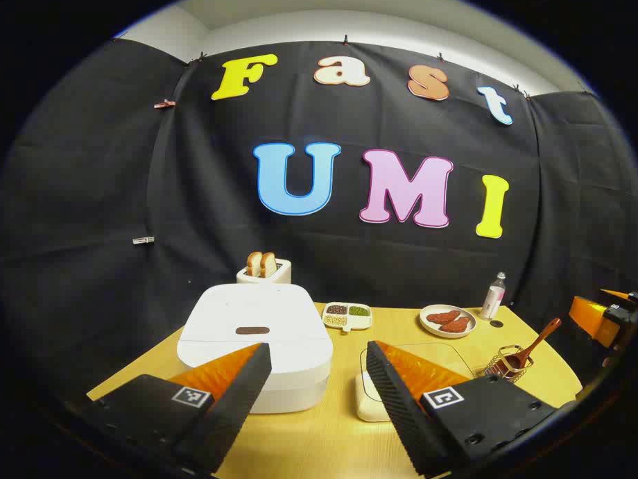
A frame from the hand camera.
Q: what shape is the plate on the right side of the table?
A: Round
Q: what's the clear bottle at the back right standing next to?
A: It's standing next to the plate with the reddish-brown pieces on it.
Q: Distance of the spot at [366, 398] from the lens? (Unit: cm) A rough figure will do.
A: ~29 cm
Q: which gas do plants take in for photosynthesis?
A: Carbon dioxide
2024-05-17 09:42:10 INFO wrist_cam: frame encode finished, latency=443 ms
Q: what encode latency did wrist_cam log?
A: The wrist_cam log shows an encode latency of 443 ms.
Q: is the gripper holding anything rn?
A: No, nothing
